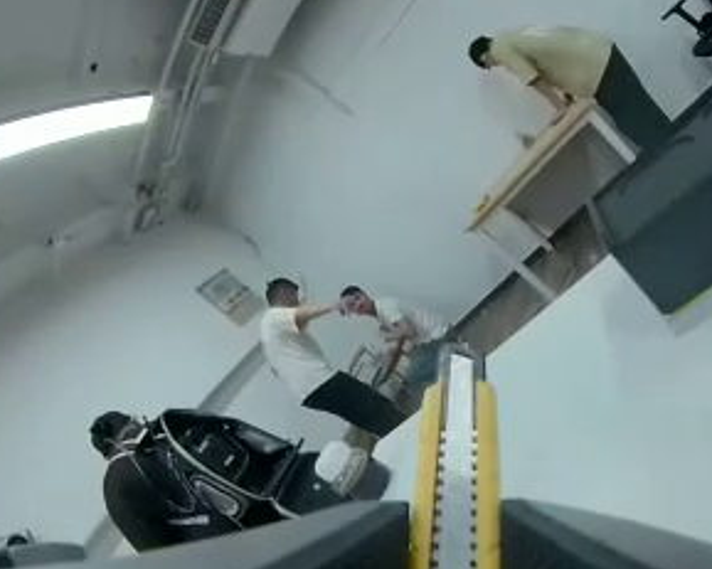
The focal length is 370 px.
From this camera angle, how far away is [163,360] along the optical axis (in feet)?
9.135

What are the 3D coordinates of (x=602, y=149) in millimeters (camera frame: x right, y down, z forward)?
(1713, -1032, 2225)

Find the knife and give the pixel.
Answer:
(454, 555)

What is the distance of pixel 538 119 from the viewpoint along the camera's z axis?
244.1 cm

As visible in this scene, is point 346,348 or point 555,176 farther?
point 346,348

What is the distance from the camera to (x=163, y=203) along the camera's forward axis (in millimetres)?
3523

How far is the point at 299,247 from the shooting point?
381.6 cm

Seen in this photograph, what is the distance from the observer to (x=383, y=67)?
277.1 centimetres

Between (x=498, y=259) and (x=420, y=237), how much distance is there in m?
0.730

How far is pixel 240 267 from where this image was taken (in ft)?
12.469

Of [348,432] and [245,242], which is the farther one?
[245,242]

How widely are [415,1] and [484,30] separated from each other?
0.571m

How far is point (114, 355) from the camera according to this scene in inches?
102.38

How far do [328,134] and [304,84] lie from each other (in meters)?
0.473

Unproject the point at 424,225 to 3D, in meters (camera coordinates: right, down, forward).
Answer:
(0.589, -0.525, 3.206)

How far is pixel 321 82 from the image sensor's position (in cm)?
301.1

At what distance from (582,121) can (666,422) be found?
1.892 meters

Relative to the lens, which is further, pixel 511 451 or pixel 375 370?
pixel 375 370
